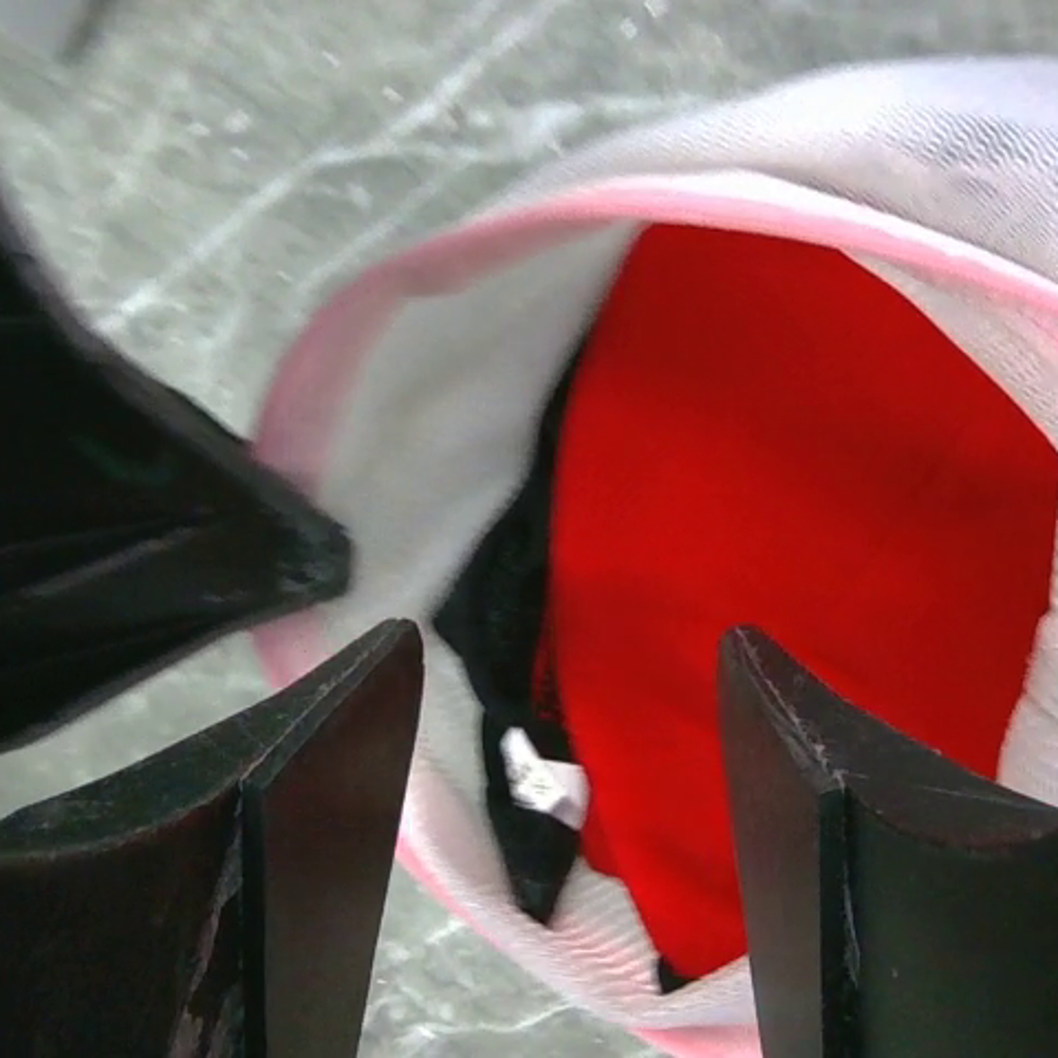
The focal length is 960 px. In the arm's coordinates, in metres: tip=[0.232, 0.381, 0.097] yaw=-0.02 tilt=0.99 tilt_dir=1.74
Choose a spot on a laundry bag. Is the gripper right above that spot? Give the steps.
Laundry bag: at (895, 373)
Going straight down, the gripper lands at: (625, 639)
Error right in the image ≈ 0.050 m
Error up in the image ≈ 0.047 m
Image right, in the arm's axes = (cos(yaw), sin(yaw)) = (cos(-0.02), sin(-0.02)) = (1.000, -0.020)
Image up, in the arm's axes = (-sin(yaw), cos(yaw)) = (0.020, 1.000)
Move = error right × image right + error up × image up = 0.050 × (1.000, -0.020) + 0.047 × (0.020, 1.000) = (0.051, 0.046) m
New position = tip + move = (0.232, 0.381) + (0.051, 0.046) = (0.283, 0.427) m
Distance to move = √(0.051² + 0.046²) = 0.069 m
Lined up (within 0.02 m)? 0.069 ≥ 0.02, so no
